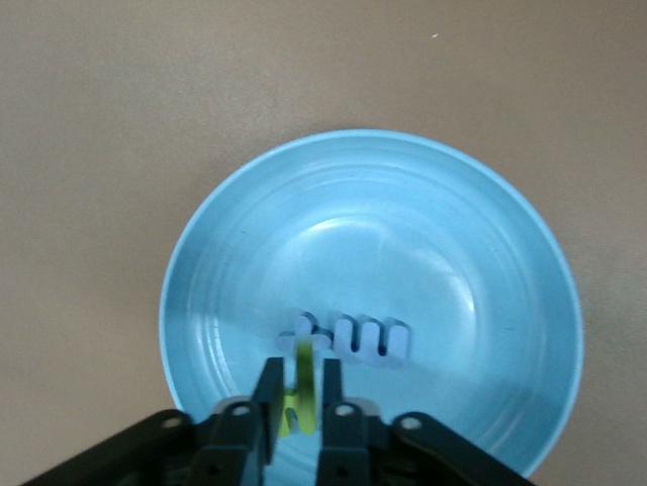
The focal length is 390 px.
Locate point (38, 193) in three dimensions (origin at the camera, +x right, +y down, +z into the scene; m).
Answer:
(-0.170, -0.032, 0.230)

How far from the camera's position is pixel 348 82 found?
7.78 inches

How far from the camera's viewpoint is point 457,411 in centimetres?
20.4

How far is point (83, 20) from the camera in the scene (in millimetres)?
213

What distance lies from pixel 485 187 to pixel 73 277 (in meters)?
0.235

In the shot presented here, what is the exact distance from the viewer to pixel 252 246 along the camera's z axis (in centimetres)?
20.6

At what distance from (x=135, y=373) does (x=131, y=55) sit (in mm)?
182

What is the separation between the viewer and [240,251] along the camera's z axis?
20.5 cm

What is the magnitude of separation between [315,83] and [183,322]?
141mm

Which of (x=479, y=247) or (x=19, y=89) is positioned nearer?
(x=479, y=247)

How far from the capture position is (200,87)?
0.683 feet

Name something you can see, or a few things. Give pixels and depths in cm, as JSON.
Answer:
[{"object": "yellow-green letter", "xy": [300, 390], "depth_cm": 15.8}]

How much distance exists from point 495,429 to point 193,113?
227 mm

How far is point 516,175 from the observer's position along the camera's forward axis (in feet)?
0.630

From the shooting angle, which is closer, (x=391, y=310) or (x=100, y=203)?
(x=391, y=310)

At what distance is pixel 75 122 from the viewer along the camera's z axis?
8.69 inches

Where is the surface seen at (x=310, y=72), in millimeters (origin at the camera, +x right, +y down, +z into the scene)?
(-8, -89, 200)

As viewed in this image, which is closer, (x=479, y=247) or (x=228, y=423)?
(x=228, y=423)
